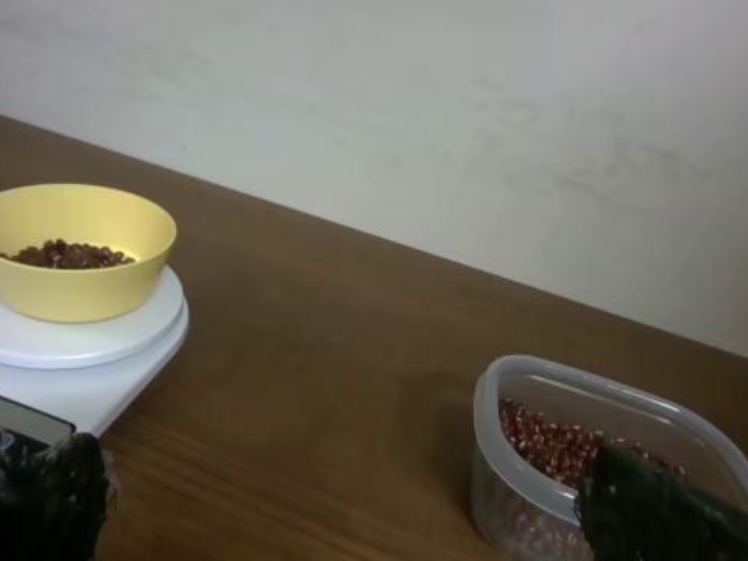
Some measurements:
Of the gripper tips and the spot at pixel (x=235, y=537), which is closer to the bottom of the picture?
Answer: The spot at pixel (x=235, y=537).
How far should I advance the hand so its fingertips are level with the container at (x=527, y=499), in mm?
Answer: 104 mm.
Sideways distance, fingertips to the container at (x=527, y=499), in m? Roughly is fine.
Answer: 0.08 m right.
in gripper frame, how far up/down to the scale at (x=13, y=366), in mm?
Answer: 93 mm down.
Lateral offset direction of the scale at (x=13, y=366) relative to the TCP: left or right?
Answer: Left.
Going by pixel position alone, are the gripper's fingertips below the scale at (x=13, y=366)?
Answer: Yes.
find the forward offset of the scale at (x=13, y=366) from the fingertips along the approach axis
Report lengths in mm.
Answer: 167 mm.
